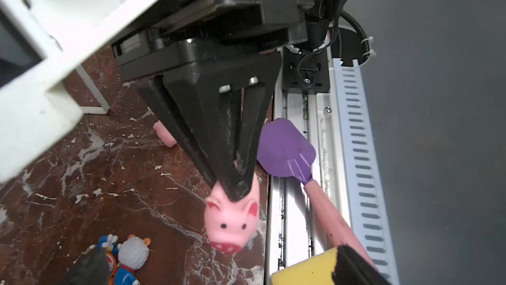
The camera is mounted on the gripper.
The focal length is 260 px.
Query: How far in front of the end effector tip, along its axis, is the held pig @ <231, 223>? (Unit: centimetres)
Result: 3.8 centimetres
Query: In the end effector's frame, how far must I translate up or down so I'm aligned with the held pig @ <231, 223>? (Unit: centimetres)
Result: 2.4 centimetres down
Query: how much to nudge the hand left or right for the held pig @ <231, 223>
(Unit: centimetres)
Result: 0.6 centimetres to the right
